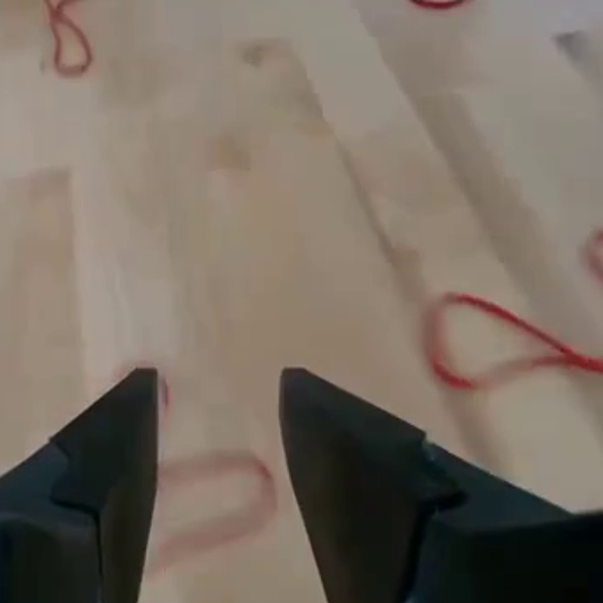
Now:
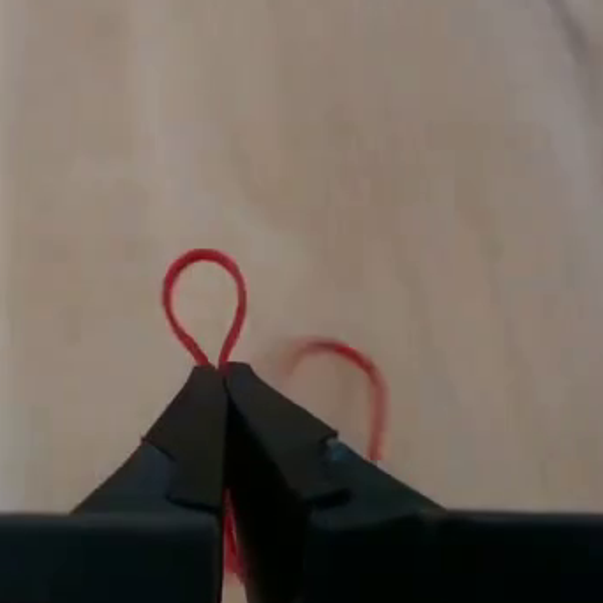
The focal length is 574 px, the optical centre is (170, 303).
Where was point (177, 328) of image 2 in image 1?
hidden
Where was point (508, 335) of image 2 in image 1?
hidden
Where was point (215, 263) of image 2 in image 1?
hidden
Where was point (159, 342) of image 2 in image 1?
hidden
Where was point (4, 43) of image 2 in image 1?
out of view
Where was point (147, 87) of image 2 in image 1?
[91, 312]
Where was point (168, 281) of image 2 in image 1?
hidden
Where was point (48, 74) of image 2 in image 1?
[24, 306]
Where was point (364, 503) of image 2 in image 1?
on the gripper
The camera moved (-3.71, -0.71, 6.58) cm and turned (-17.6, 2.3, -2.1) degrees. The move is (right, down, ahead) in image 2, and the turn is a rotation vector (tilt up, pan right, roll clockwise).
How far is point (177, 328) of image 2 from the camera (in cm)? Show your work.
Match in image 1: hidden, so can't triangulate
Depth by eye ~ 15.8 cm
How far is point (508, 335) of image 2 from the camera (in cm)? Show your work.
Match in image 1: hidden, so can't triangulate
Depth by eye ~ 15.3 cm
